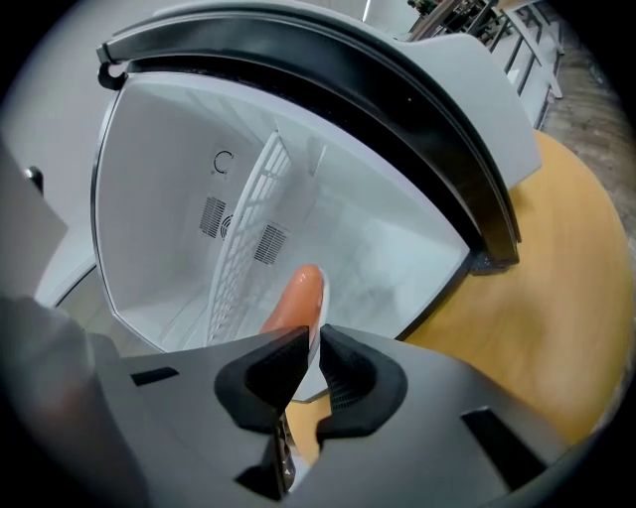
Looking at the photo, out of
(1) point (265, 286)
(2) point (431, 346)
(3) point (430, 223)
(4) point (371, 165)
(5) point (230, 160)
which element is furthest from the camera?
(1) point (265, 286)

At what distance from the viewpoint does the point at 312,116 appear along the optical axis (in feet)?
0.250

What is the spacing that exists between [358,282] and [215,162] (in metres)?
0.382

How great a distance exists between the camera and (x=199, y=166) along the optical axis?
0.245 meters

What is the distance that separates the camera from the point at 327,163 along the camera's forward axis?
13.6 cm

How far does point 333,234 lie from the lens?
0.329 metres

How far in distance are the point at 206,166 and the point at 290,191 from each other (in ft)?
0.650

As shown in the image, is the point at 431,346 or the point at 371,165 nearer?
the point at 371,165

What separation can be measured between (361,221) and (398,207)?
7.07 inches

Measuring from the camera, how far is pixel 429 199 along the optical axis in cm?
10.0

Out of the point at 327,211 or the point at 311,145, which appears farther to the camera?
the point at 327,211

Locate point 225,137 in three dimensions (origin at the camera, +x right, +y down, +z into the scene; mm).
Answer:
(-183, -229, 228)

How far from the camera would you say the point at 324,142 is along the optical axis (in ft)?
0.302

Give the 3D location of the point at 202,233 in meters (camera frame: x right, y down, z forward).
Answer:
(-0.278, -0.044, 0.311)

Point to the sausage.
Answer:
(296, 297)

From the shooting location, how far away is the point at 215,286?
16.2 cm

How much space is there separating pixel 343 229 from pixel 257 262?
21.6cm

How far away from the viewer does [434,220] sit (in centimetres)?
11.0
